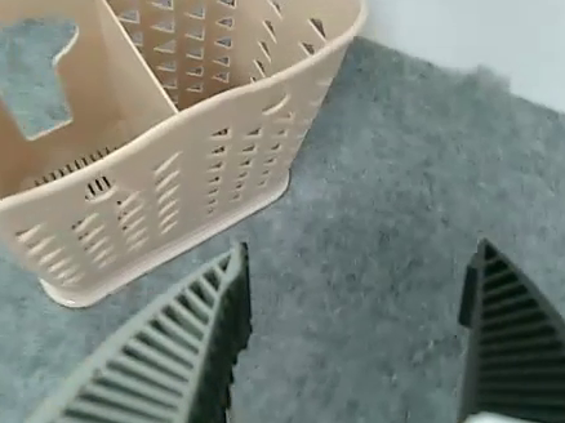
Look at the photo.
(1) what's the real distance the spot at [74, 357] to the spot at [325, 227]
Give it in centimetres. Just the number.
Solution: 15.7
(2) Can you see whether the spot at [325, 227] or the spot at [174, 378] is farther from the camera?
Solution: spot at [325, 227]
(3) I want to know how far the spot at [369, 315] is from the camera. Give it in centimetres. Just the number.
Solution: 34.2
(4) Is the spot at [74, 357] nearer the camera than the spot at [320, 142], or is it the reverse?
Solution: spot at [74, 357]
